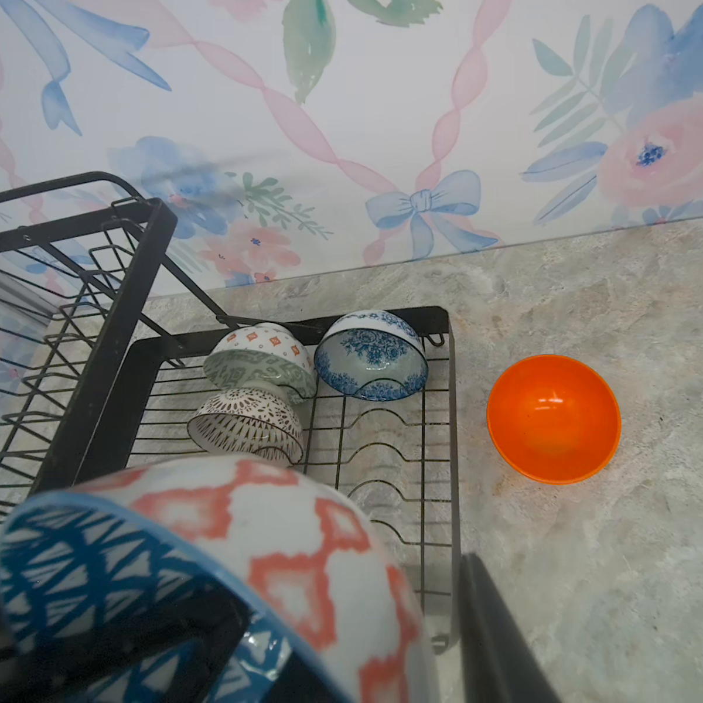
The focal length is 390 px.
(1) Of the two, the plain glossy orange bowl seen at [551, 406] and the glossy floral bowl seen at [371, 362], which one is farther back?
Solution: The glossy floral bowl
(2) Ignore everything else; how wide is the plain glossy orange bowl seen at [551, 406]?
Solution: Approximately 11.4 cm
